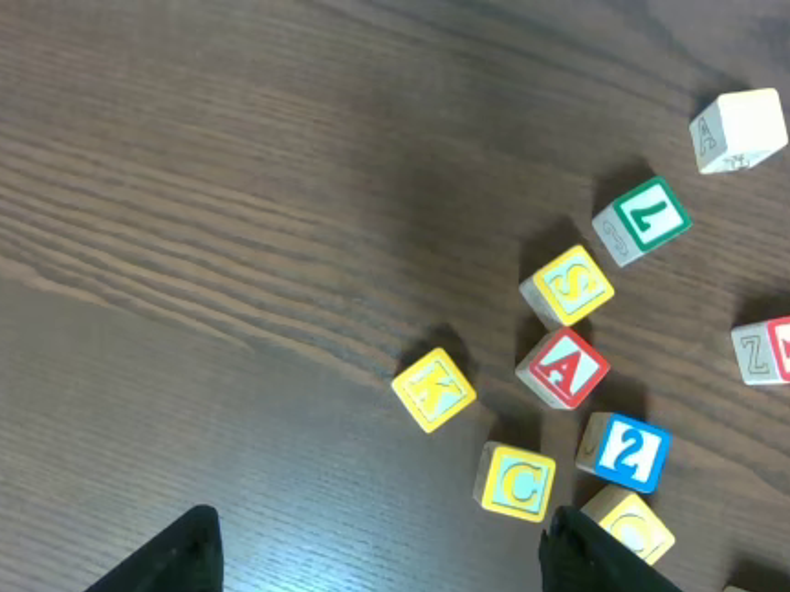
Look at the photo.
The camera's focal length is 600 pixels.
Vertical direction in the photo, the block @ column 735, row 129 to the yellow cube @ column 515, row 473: down.
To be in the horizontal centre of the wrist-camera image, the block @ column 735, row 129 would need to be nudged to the left.
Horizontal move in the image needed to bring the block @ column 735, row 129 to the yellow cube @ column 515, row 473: left.
